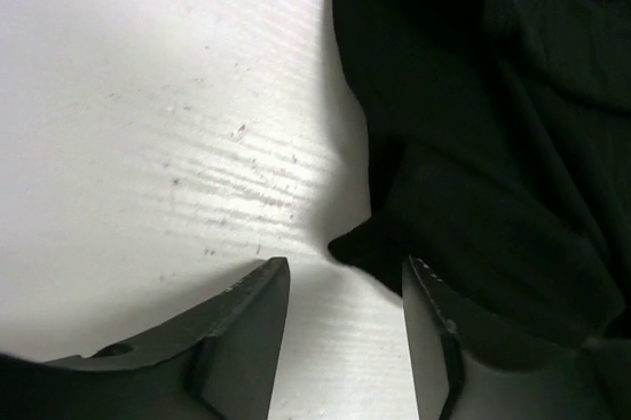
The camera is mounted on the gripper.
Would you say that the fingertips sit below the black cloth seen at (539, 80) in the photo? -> yes
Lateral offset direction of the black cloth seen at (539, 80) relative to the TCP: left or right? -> right
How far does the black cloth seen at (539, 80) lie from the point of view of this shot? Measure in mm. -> 214 millimeters
